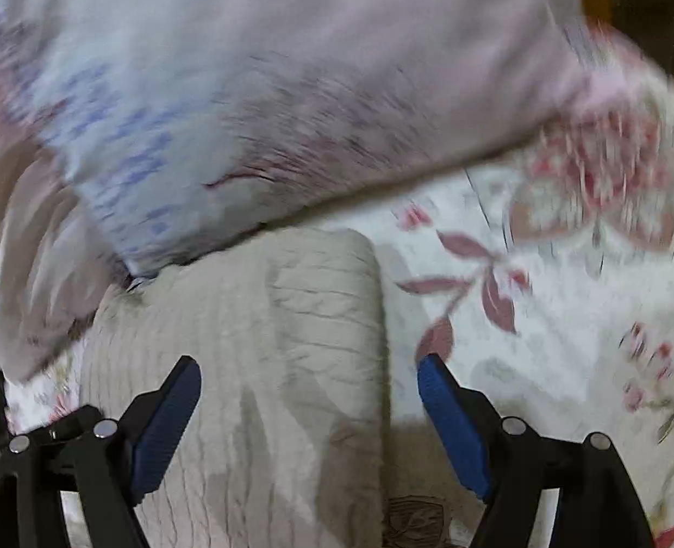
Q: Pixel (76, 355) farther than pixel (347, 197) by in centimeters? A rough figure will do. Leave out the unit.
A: 10
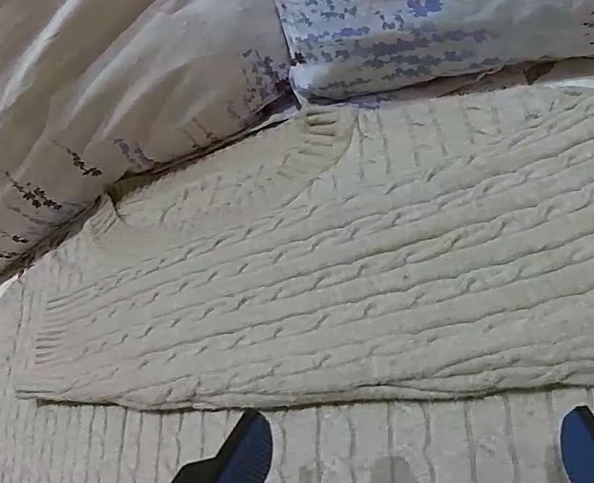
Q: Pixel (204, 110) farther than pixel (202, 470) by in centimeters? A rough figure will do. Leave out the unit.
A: 20
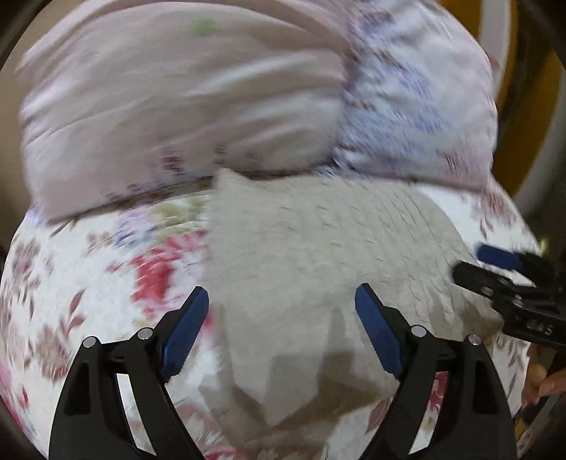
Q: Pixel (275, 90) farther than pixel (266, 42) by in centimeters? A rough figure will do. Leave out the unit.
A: 4
